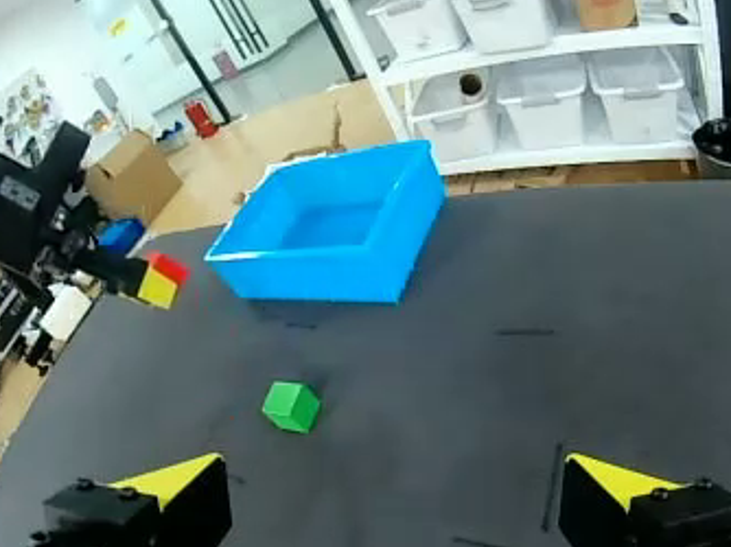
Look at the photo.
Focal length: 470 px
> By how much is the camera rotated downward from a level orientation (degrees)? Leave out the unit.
37
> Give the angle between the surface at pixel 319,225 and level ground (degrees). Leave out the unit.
3
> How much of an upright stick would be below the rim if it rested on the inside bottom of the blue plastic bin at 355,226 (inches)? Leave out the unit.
2.7
